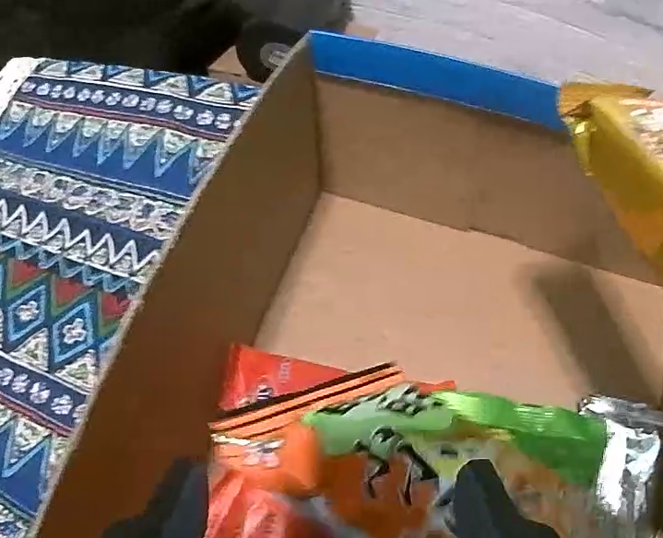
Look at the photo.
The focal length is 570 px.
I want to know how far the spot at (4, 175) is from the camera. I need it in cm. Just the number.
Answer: 34.4
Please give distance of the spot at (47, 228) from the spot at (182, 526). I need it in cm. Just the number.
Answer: 29.1
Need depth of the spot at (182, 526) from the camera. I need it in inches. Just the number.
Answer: 3.7
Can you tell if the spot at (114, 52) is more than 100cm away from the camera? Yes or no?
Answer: No
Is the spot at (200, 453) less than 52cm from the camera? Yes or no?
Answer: Yes
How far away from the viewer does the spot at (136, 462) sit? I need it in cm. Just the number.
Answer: 17.7
